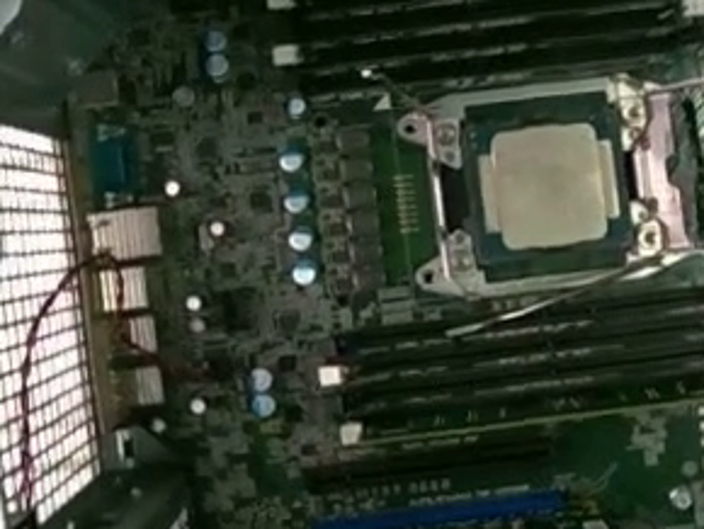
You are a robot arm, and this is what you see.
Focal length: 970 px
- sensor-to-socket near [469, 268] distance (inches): 13.8
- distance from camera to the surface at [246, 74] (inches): 13.9
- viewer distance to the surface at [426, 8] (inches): 13.7
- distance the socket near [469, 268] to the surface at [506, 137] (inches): 1.9
